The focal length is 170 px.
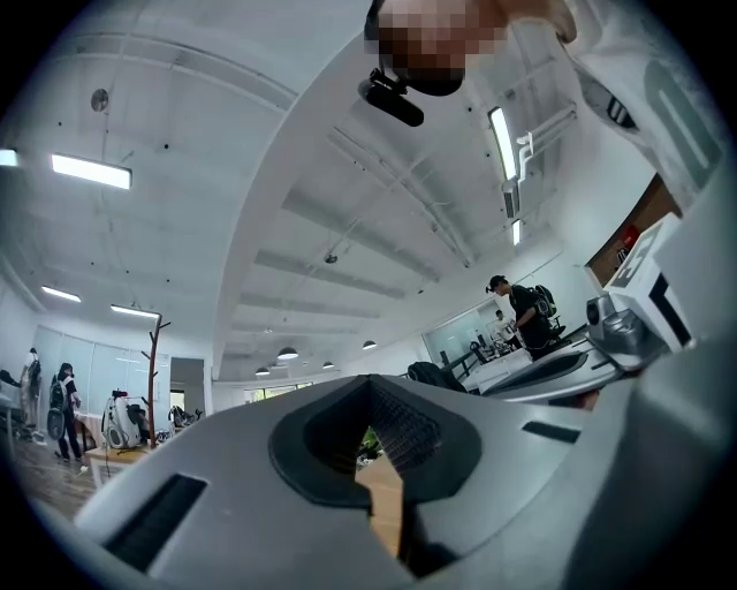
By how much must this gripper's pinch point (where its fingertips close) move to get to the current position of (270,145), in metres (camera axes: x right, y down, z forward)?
(-0.457, -0.734, 0.490)

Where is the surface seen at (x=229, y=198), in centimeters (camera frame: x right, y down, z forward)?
(-193.5, -132.3, 189.8)

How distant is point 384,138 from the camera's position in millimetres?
1712

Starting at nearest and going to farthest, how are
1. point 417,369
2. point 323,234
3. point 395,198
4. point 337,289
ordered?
point 417,369 < point 395,198 < point 323,234 < point 337,289

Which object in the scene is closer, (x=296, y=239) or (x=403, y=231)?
(x=296, y=239)

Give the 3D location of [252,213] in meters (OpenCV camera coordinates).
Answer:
(-0.679, -0.469, 0.875)

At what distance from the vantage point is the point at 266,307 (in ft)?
13.320

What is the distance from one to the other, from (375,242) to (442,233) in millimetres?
1477

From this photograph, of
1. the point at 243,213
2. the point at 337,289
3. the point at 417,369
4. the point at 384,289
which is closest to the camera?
the point at 243,213

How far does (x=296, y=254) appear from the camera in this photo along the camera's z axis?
3251 millimetres

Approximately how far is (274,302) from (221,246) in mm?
2052

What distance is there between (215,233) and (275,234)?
3.351ft

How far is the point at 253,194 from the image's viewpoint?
2.549 ft

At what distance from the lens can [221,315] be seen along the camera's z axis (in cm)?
167.0

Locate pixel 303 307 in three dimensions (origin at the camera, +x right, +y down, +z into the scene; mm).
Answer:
(-1796, 411, 4728)

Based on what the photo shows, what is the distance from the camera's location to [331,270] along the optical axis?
3.998 meters

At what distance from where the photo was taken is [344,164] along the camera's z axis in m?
2.013

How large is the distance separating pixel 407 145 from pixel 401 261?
100.25 inches

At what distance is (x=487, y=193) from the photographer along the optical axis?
278.8 cm

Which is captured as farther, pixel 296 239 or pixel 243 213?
pixel 296 239

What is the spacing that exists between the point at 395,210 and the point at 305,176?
158.8 centimetres

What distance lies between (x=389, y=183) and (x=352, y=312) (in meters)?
4.345

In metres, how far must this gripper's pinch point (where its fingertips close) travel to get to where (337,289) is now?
4.660

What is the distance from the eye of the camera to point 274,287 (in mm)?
3838

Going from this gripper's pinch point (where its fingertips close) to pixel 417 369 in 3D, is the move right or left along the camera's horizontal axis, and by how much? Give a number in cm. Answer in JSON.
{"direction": "right", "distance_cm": 37.7}
